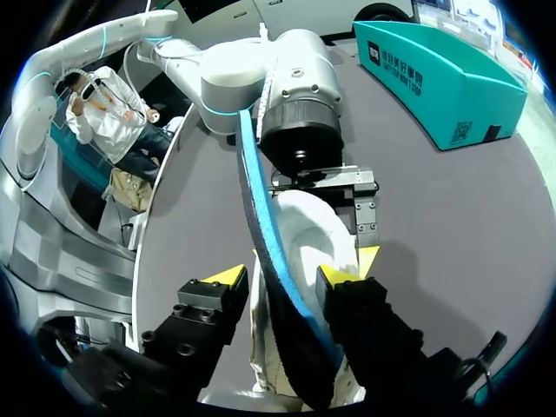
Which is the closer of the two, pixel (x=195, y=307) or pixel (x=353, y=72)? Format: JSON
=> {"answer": "pixel (x=195, y=307)"}
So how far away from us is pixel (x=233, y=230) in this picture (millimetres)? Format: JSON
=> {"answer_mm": 263}
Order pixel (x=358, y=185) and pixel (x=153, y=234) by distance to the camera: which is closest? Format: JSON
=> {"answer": "pixel (x=358, y=185)"}
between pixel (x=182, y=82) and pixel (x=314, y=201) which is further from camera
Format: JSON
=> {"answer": "pixel (x=182, y=82)"}
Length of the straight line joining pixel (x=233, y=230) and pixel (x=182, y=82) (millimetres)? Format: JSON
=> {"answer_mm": 310}
